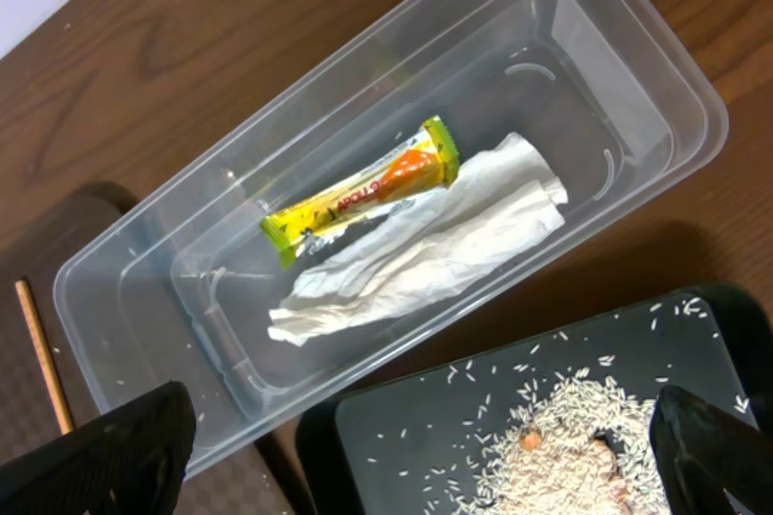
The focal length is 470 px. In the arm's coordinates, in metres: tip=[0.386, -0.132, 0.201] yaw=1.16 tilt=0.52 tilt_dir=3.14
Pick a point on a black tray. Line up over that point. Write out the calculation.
Black tray: pixel (712, 351)
Where the gripper would land: (490, 323)
Error right in the image: about 0.130 m
Error up in the image: about -0.012 m
Image right, in the arm's axes = (cos(yaw), sin(yaw)) = (cos(1.16), sin(1.16)) = (0.399, 0.917)
Image up, in the arm's axes = (-sin(yaw), cos(yaw)) = (-0.917, 0.399)
Move = error right * image right + error up * image up = 0.130 * (0.399, 0.917) + (-0.012) * (-0.917, 0.399) = (0.063, 0.114) m
Goal = tip + move = (0.386, -0.132) + (0.063, 0.114) = (0.449, -0.018) m
Distance to move = sqrt(0.063^2 + 0.114^2) = 0.130 m
Lined up already (within 0.02 m)? 0.130 >= 0.02, so no
